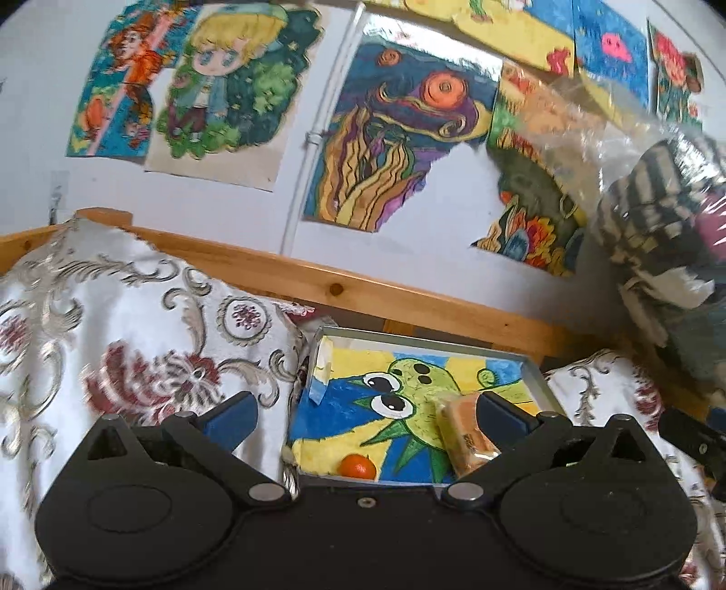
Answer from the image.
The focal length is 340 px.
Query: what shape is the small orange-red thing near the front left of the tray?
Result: round, like a ball
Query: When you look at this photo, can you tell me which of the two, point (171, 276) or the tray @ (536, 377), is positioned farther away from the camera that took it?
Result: The tray @ (536, 377).
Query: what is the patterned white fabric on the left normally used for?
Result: it's normally used for covering something, like a bed or a piece of furniture.
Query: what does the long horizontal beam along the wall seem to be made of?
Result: it seems to be made of wood.
